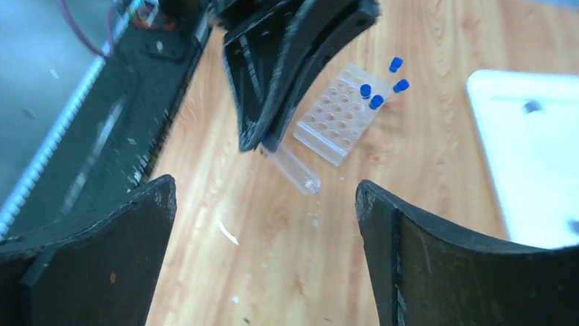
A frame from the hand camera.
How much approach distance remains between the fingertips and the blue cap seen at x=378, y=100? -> Approx. 0.196 meters.
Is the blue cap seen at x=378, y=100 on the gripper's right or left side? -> Right.
